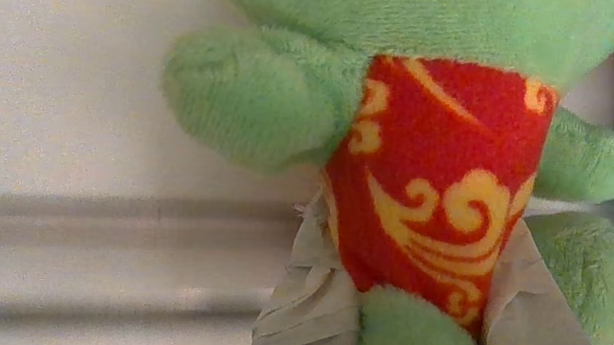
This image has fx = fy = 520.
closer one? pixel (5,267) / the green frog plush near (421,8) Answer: green frog plush near (421,8)
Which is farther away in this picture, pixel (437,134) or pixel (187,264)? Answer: pixel (187,264)
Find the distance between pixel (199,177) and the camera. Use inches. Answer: 6.8
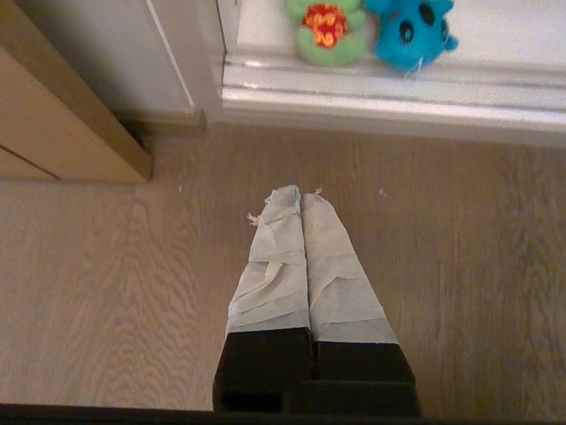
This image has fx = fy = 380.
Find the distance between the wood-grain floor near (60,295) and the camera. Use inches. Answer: 25.0
